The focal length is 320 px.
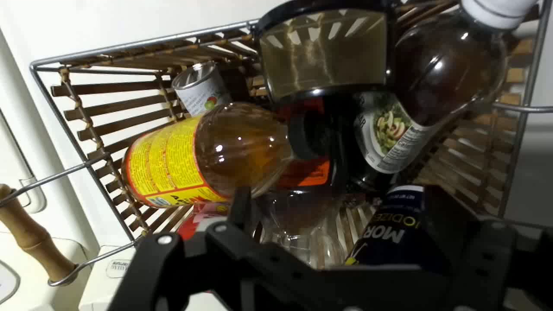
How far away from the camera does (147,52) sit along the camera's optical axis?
8.73 inches

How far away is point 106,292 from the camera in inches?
16.61

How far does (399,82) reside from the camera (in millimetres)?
199

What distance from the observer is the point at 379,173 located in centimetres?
26.5

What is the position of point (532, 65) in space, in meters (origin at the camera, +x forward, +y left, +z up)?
(0.194, -0.155, 0.056)

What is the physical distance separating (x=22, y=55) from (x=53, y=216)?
0.748ft

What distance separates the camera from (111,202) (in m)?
0.281

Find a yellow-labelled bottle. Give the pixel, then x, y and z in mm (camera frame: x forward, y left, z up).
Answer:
[168,163], at (224, 78, -4)

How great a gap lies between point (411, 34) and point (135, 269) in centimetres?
19.1

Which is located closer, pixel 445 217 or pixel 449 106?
pixel 445 217

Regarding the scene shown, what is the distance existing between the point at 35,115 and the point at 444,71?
0.415 meters

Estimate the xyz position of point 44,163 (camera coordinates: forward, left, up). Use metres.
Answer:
(0.393, 0.291, -0.007)

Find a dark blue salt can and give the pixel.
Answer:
(389,237)

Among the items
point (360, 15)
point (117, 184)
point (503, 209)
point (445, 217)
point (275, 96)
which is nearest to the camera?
point (445, 217)

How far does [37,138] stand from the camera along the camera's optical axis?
376 millimetres

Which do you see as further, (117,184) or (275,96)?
(117,184)

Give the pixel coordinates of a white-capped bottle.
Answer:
(449, 65)

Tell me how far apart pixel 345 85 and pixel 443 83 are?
64 mm

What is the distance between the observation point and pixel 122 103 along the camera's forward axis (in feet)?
0.907

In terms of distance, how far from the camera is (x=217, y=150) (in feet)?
0.655
